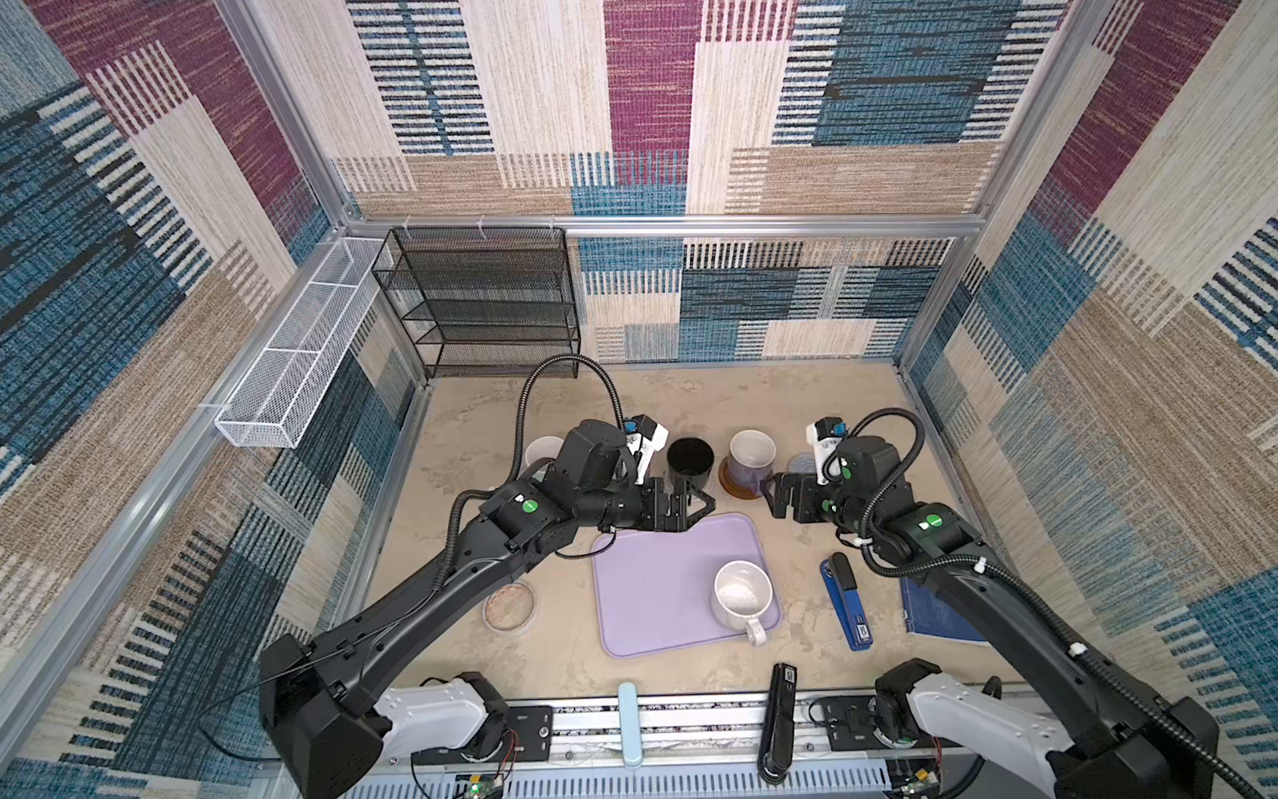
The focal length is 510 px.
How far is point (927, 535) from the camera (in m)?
0.532
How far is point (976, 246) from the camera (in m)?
0.987
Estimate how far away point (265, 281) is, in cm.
77.1
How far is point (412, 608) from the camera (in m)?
0.437
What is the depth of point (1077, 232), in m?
0.760
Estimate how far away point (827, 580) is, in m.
0.887
